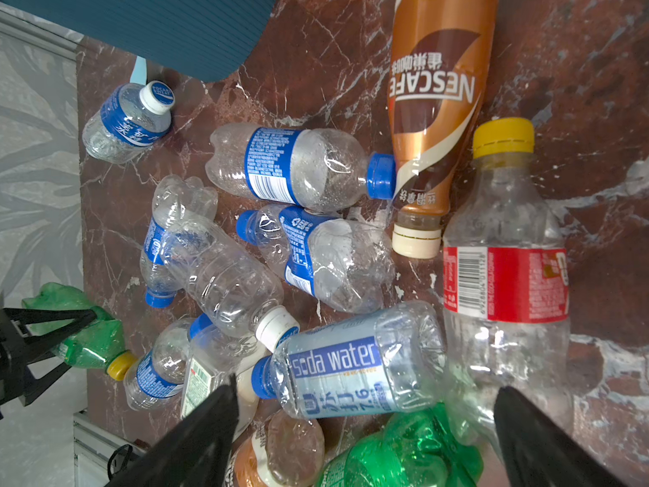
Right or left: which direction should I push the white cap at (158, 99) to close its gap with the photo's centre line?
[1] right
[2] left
[1]
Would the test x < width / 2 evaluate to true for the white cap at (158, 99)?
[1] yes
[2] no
[1]
